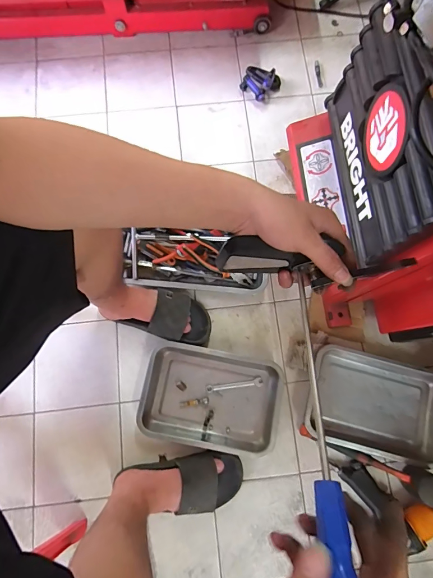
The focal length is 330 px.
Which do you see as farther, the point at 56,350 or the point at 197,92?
the point at 197,92

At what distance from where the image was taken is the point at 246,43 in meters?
1.02

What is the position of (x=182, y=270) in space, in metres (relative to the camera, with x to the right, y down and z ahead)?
(-0.088, -0.046, 0.843)

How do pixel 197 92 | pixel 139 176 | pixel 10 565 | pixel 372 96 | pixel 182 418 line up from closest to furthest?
pixel 139 176
pixel 10 565
pixel 372 96
pixel 182 418
pixel 197 92

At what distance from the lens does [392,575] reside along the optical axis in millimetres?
213

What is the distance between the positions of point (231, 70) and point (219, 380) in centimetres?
89.8

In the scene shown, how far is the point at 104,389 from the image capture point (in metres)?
0.80

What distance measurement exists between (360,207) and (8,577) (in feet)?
2.12

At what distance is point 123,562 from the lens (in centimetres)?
42.0

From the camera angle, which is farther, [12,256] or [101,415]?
[101,415]

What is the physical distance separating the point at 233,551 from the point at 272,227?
75.5 cm

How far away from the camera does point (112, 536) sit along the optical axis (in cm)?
46.1

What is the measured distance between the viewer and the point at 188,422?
78.3 cm

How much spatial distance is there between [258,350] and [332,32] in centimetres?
101.4

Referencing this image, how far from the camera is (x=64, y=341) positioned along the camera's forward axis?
2.707 ft

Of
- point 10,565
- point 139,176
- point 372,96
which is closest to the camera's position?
point 139,176

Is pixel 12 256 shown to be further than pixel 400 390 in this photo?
No

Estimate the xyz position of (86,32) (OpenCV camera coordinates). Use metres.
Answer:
(-0.404, -0.795, 1.028)

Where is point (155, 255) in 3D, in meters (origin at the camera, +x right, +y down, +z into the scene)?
(-0.152, -0.085, 0.828)

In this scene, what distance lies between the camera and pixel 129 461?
76.4 cm

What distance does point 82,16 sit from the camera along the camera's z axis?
980 mm

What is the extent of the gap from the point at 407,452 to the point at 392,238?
56.9cm

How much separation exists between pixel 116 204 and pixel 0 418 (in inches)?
29.76
